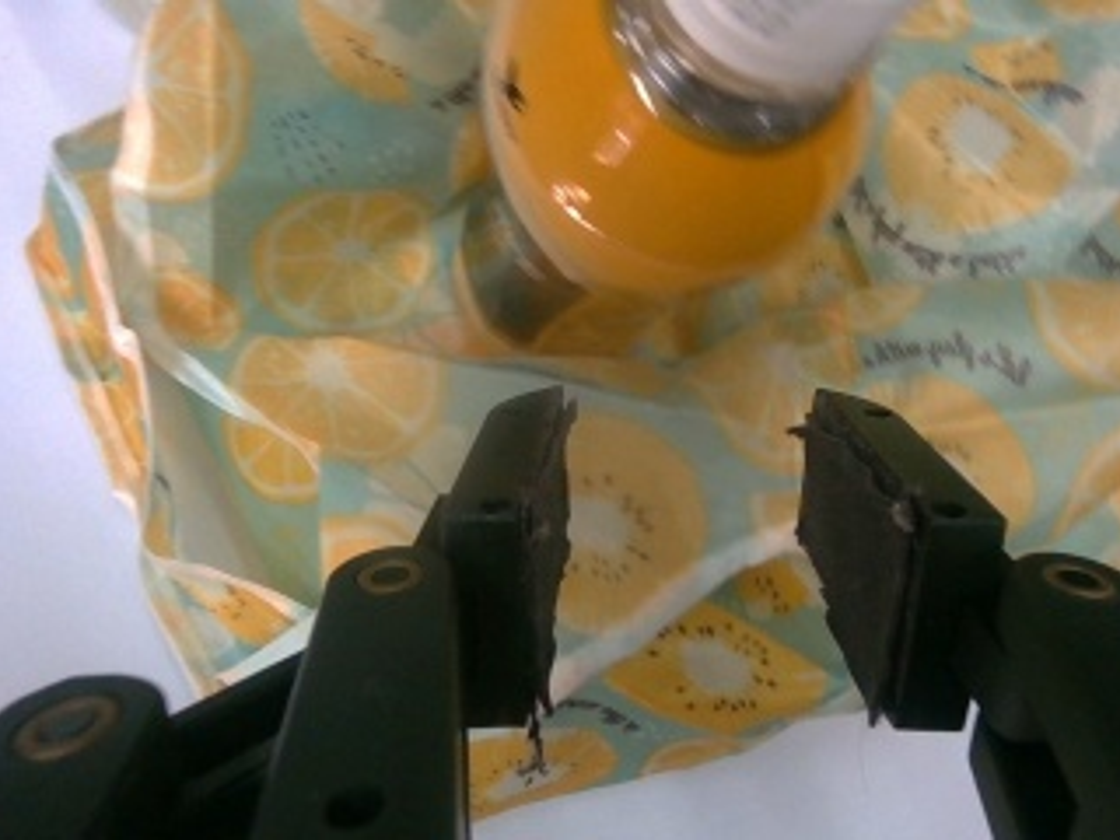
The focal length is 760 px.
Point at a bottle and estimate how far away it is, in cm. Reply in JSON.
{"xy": [677, 110], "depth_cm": 9.7}
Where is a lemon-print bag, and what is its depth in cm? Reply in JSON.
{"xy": [1041, 285], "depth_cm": 17.4}
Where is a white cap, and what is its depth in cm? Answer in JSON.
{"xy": [796, 43], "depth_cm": 8.6}
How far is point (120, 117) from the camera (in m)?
0.167
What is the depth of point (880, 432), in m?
0.092
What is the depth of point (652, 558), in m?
0.162
